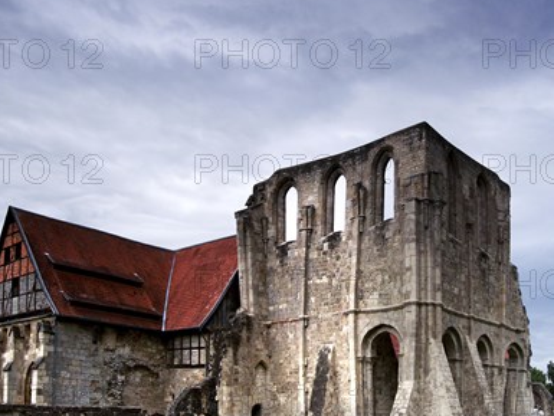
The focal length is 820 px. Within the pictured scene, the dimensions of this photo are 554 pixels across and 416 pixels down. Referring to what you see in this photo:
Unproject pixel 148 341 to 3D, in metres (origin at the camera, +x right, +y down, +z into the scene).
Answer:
(-5.83, 6.12, 38.16)

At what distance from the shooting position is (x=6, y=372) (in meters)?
35.9

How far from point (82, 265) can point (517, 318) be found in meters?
20.6

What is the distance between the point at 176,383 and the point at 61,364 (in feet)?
19.5

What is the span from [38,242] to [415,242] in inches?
662

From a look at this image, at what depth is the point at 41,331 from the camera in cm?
3423

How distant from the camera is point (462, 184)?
3558cm

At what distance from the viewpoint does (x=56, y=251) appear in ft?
123

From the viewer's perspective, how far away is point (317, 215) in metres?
36.1

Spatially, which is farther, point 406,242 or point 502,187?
point 502,187

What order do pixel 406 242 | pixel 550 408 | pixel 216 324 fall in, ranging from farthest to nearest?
pixel 550 408 > pixel 216 324 > pixel 406 242

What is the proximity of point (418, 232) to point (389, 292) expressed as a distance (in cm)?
285

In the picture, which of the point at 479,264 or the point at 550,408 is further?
the point at 550,408

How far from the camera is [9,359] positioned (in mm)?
36015

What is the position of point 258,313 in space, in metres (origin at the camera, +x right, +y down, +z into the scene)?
(-0.82, 4.70, 36.96)

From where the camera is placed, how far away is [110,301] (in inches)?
1460

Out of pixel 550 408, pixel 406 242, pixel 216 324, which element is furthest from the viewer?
pixel 550 408

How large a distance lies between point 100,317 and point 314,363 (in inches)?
371

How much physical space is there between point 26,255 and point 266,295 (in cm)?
1057

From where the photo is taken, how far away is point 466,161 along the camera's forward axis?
119 feet

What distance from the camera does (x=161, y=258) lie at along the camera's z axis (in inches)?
1718

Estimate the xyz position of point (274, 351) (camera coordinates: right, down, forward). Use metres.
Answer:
(-0.12, 6.37, 36.53)
